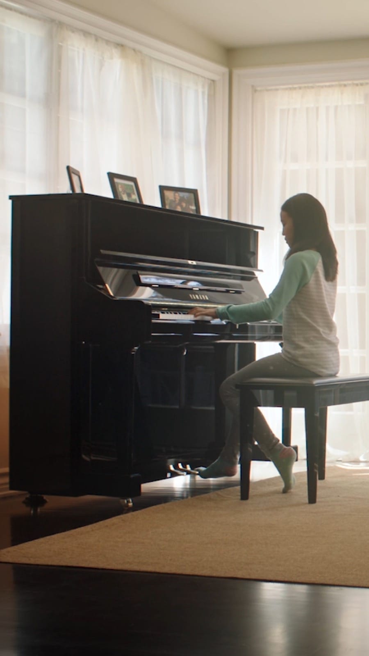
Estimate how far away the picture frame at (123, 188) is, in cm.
444.9
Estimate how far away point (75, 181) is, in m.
4.066
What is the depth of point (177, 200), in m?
4.930
